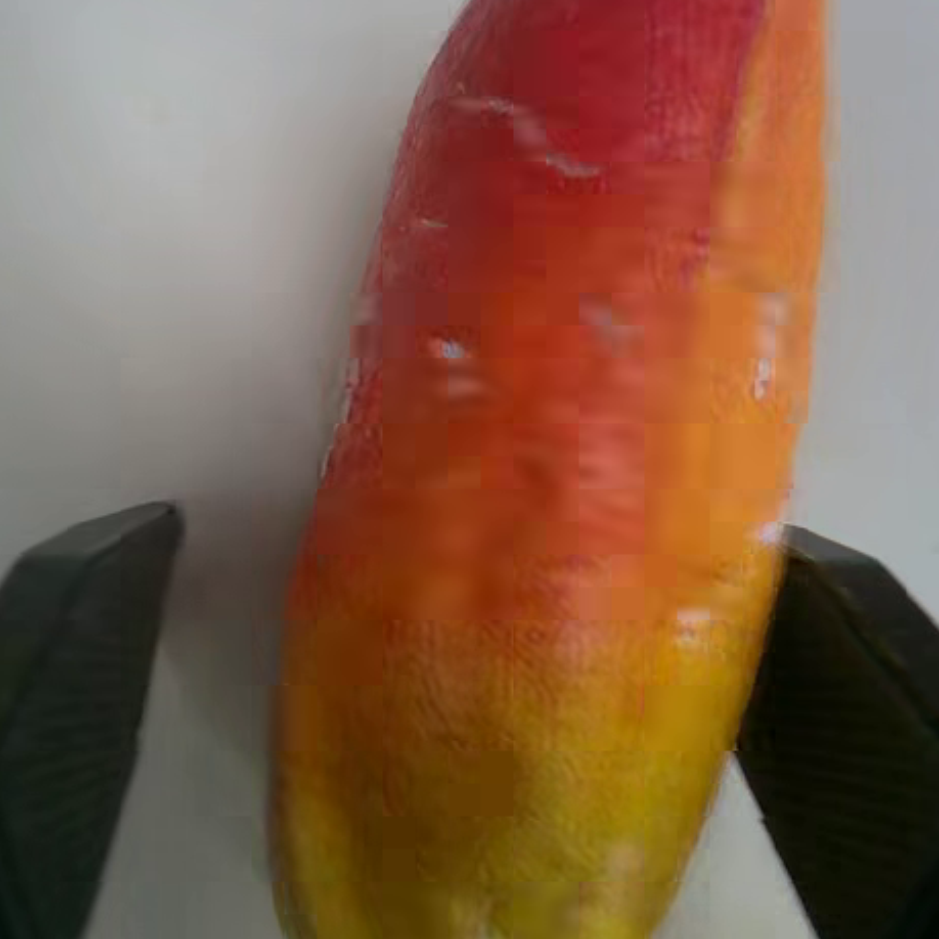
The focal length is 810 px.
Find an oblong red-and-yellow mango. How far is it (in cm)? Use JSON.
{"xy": [547, 500], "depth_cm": 6.1}
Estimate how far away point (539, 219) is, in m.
0.064
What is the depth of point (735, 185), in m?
0.063
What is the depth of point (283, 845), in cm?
7.3
